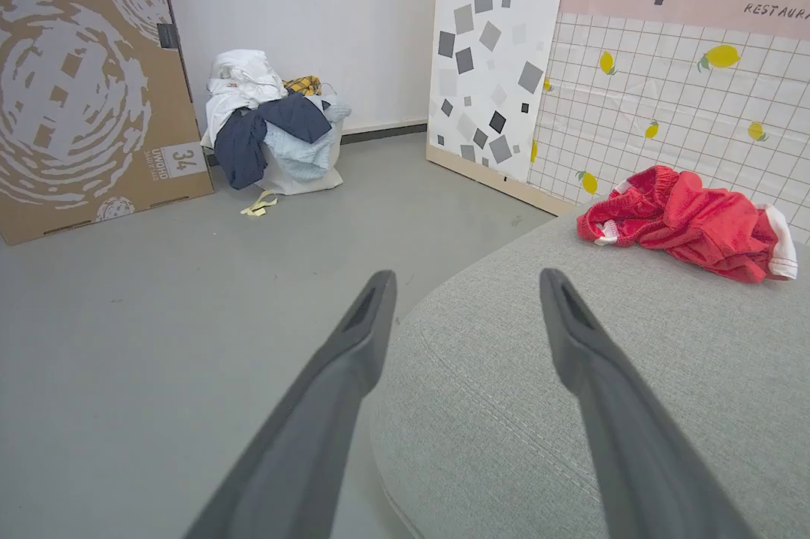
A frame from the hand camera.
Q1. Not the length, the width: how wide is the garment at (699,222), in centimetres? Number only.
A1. 8.2

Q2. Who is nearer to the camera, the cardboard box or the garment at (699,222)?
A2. garment

